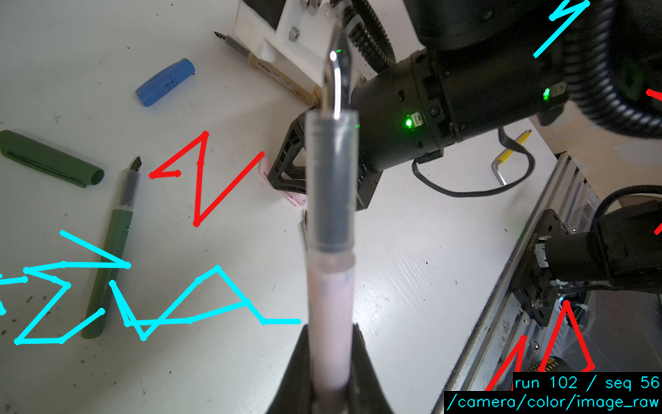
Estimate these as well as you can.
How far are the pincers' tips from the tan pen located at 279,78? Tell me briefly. 10.0 inches in a straight line.
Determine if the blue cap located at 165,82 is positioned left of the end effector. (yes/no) Yes
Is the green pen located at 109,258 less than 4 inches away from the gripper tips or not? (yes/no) No
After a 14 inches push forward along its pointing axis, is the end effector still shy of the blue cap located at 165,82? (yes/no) No
